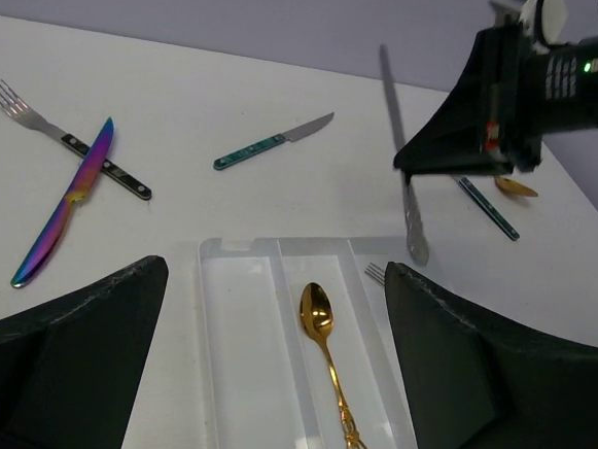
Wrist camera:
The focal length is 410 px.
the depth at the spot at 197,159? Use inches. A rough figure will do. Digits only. 19
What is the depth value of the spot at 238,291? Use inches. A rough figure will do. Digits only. 15
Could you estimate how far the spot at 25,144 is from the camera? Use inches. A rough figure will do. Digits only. 16
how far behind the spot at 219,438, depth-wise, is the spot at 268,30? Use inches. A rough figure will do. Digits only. 12
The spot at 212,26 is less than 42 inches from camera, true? Yes.
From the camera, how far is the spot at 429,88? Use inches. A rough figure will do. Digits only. 31
